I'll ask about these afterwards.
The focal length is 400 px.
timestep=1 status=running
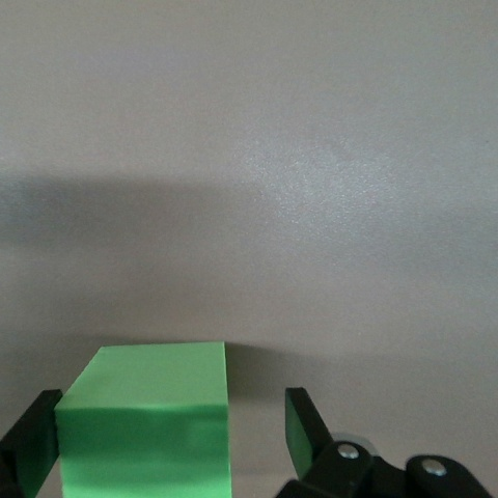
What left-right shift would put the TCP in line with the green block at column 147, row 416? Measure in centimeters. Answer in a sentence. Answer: The off-center distance of the green block at column 147, row 416 from the gripper centerline is 0.7 cm to the left.
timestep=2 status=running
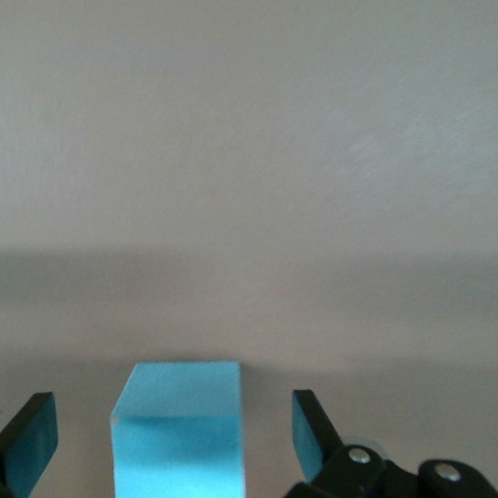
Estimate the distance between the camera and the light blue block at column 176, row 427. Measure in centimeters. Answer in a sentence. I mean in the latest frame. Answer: The picture puts the light blue block at column 176, row 427 at a depth of 16.5 cm.
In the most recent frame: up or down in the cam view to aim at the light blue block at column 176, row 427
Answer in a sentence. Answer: Per the wrist feed, pointing the jaws at the light blue block at column 176, row 427 needs a move down.
